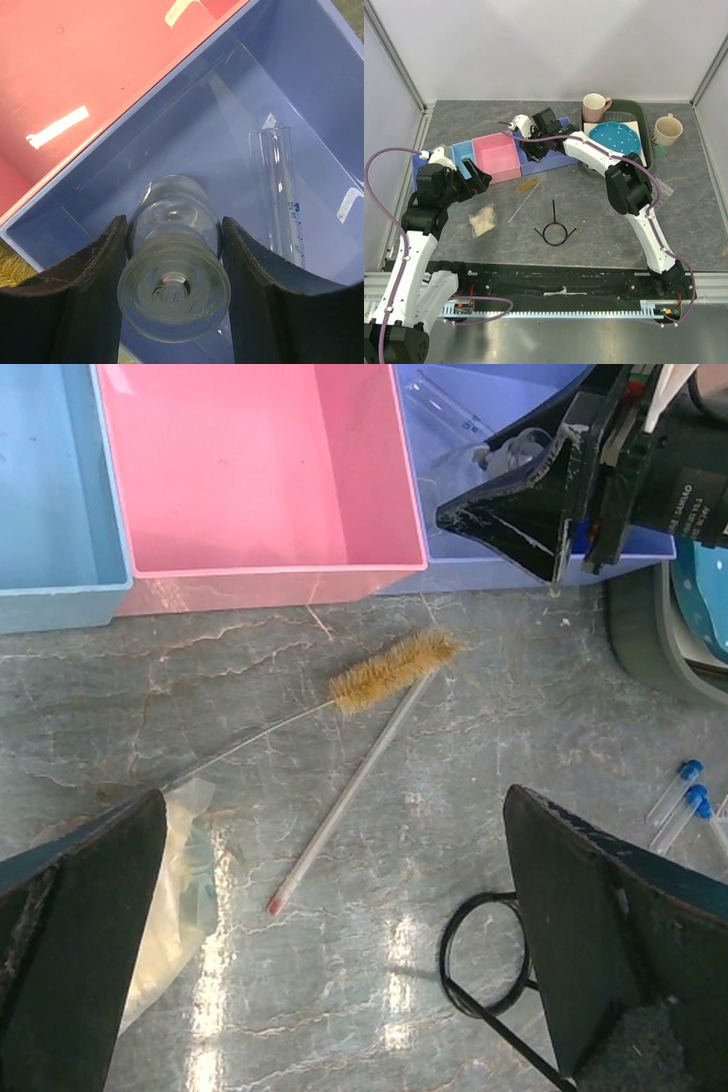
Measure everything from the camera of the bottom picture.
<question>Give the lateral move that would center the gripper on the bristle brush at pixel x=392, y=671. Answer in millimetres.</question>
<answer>34 mm right</answer>
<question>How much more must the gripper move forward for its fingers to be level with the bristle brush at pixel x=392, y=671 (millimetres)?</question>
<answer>175 mm</answer>
